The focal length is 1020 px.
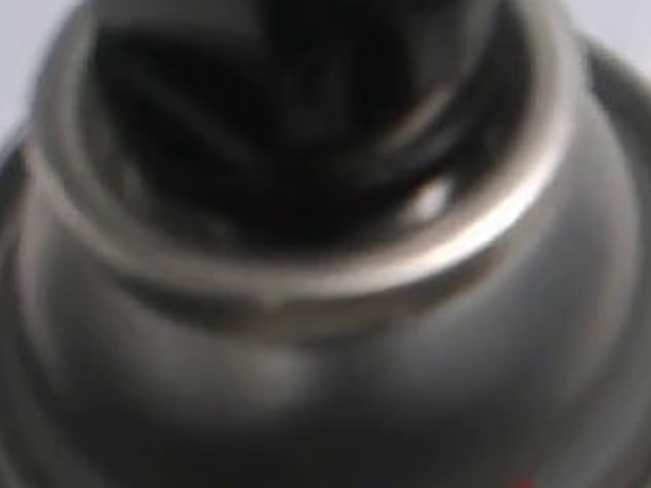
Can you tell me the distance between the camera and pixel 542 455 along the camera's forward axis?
77 mm

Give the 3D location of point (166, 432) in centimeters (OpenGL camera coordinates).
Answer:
(-1.2, -1.4, -7.6)

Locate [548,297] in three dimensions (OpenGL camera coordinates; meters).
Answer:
(0.017, -0.004, -0.078)

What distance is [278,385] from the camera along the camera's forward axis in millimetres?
73

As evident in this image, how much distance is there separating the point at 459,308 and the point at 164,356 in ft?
0.07

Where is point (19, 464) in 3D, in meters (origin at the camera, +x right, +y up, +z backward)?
(-0.025, -0.018, -0.083)

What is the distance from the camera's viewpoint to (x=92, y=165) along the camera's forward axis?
74 millimetres

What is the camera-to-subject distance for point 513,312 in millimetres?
76

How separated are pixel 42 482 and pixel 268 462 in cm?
2.0

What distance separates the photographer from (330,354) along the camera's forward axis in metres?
0.07

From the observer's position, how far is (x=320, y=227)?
0.232 feet

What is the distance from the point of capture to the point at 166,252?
0.233 ft

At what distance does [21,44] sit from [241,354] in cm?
26.6

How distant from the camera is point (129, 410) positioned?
7.7 cm

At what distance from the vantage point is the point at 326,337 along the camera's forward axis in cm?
7.2

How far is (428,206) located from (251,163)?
13mm
